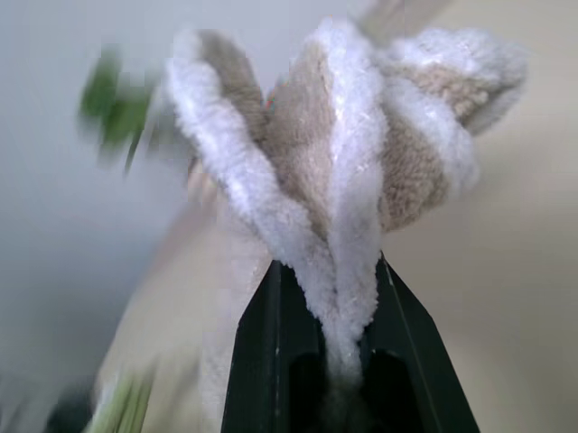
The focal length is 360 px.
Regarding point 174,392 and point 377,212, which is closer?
point 377,212

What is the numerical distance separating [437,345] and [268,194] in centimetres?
3.9

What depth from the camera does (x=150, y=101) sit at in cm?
54.3

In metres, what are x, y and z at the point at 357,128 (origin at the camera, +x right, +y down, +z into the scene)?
(0.013, -0.016, 0.064)

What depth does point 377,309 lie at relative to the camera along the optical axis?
0.205 feet

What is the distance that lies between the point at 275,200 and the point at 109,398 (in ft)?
1.560

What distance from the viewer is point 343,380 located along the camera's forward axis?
0.060m

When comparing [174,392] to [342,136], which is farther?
[174,392]

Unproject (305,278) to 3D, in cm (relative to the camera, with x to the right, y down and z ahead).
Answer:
(0.3, 1.1, 6.3)

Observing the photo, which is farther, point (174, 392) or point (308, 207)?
point (174, 392)

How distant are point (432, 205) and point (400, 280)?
0.89 inches

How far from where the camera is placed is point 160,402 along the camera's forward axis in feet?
1.317

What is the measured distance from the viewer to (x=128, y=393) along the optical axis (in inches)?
16.41

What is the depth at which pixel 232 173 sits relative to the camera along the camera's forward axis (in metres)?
0.065

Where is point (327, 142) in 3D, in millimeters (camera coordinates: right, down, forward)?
(8, -14, 70)

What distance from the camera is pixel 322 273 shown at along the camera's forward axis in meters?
0.062

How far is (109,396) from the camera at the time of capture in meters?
0.430

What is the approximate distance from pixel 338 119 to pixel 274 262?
30 mm

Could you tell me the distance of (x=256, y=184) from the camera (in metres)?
0.064
